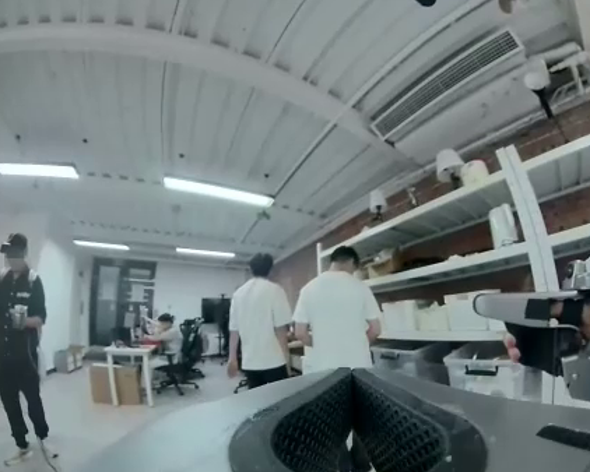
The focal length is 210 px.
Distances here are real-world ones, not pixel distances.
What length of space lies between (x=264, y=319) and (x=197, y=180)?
5.324 ft

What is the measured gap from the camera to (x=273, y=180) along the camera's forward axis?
2880mm

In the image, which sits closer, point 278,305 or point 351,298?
point 351,298

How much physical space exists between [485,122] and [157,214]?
4771 mm

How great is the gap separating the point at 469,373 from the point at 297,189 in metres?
2.895

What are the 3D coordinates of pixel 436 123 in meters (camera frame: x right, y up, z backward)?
(1.078, 0.956, -1.372)

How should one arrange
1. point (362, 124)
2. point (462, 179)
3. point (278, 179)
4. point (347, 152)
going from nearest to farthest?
point (462, 179)
point (362, 124)
point (347, 152)
point (278, 179)

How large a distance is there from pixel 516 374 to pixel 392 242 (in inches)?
61.18

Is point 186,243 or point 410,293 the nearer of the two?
point 410,293

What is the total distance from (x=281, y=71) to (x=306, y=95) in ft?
0.869

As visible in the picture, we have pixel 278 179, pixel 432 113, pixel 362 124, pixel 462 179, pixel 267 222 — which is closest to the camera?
pixel 462 179

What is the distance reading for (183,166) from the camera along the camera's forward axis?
8.401ft

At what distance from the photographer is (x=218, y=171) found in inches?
105.29

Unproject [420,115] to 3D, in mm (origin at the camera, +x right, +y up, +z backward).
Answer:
(950, 1024, -1420)

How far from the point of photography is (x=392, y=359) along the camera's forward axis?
124.5 centimetres

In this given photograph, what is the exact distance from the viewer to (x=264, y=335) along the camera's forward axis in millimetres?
1435

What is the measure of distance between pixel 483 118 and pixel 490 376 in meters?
1.873

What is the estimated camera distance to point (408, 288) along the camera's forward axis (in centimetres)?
194.4

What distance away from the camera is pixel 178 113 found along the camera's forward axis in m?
1.842

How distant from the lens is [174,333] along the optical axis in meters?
3.052

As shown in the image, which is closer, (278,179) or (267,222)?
(278,179)

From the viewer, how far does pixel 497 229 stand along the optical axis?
84.4 centimetres

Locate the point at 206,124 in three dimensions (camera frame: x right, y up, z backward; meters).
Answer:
(-0.895, 1.086, -1.998)
